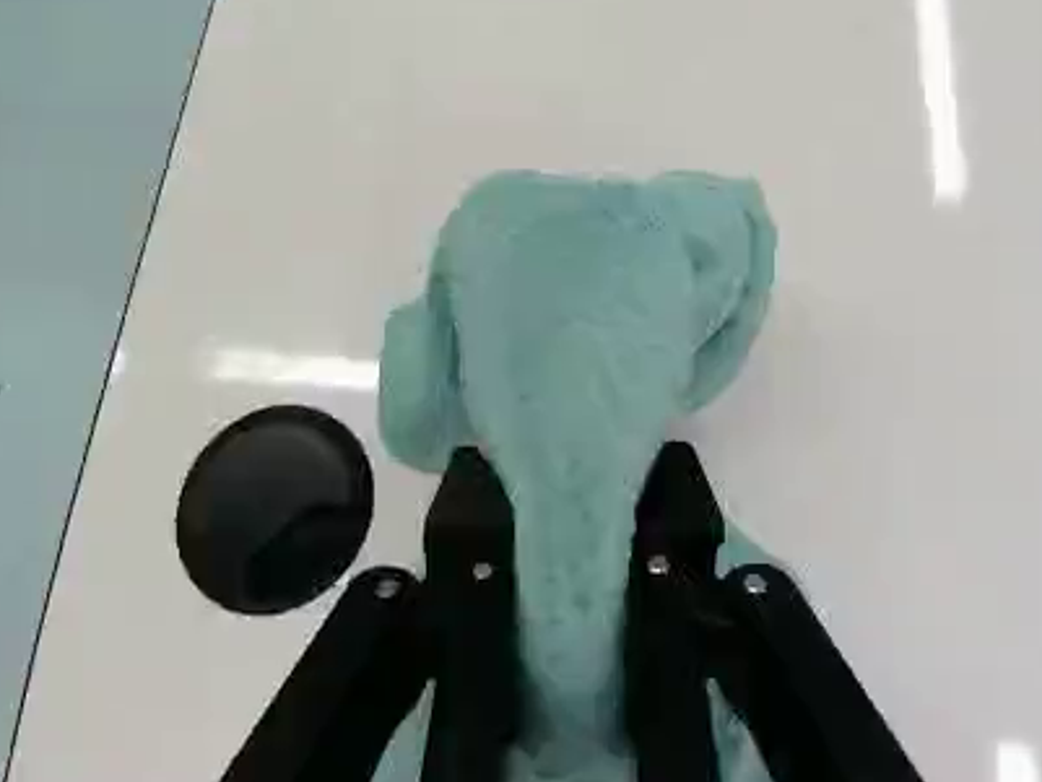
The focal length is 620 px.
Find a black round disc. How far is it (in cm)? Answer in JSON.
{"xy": [276, 494], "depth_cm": 27.7}
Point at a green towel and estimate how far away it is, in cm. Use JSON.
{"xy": [554, 268], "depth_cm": 14.7}
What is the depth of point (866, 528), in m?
0.258
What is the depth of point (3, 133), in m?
1.315
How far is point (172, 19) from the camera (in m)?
1.379
